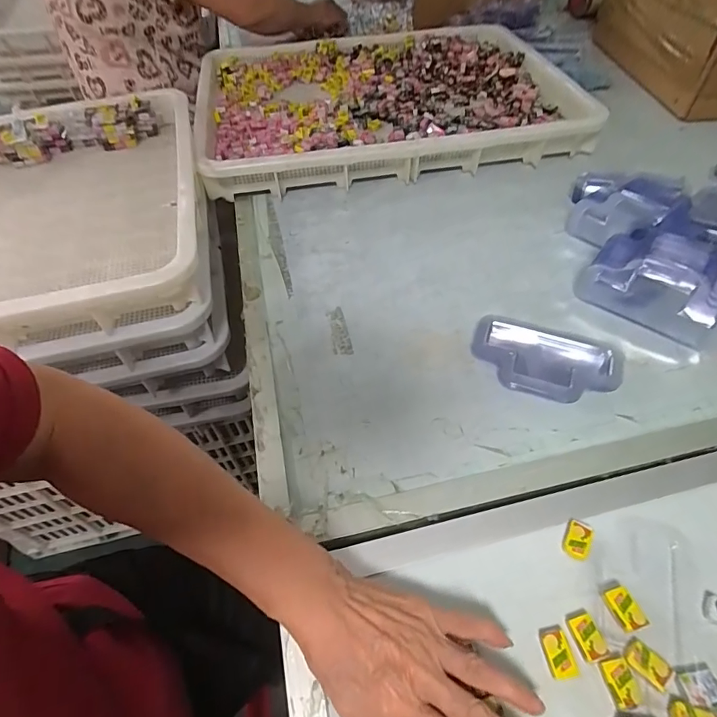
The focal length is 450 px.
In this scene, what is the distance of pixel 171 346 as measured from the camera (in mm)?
562

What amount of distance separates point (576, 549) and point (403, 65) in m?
0.919

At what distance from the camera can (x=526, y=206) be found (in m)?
0.638

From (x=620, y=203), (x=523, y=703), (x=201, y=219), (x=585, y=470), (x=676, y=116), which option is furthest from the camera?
(x=676, y=116)

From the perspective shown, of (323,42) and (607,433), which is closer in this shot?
(607,433)

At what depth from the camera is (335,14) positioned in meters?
1.077

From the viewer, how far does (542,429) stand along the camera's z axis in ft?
1.355

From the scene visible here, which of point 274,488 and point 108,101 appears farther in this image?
point 108,101

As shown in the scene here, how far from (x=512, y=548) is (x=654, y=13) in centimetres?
98.5

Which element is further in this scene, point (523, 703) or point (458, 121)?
point (458, 121)

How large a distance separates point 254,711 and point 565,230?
0.977 meters

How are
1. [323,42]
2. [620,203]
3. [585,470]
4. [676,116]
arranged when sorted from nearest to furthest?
[585,470] → [620,203] → [676,116] → [323,42]

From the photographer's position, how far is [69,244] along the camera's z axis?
576 mm

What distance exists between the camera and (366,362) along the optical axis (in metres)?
0.480

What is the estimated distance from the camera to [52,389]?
0.277m

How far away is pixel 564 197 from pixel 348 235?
322 mm

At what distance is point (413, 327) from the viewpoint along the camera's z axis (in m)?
0.510

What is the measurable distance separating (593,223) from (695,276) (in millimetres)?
152

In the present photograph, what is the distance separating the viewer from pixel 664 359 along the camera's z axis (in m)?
0.463

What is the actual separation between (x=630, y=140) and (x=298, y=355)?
0.701 m

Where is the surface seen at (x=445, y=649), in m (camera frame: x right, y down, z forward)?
(0.055, 0.185, 0.283)

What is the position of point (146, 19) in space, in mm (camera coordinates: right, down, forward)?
(-393, -631, 827)

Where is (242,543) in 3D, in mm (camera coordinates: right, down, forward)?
(-74, 118, 282)
